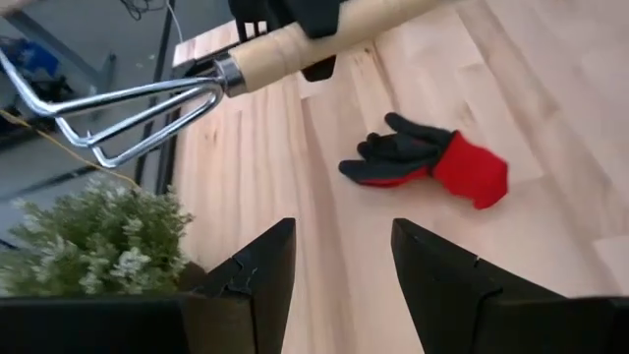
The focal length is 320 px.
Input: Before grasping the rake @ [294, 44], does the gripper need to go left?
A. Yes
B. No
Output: A
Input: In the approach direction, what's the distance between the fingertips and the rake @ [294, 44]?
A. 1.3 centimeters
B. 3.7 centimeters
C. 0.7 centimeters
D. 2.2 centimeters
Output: B
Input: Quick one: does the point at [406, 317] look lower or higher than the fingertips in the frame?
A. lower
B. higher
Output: A
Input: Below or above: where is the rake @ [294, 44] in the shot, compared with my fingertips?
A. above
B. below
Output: A
